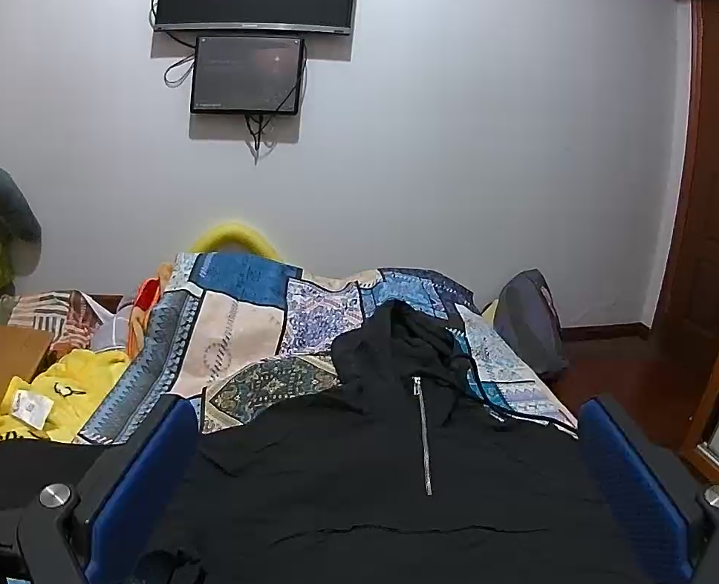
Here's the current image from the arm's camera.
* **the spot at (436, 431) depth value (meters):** 0.5
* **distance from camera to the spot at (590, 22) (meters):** 1.6
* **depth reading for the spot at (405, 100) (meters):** 1.6
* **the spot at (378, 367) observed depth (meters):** 0.6
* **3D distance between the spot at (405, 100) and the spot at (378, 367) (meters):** 1.3
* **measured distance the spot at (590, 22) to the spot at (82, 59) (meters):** 2.1
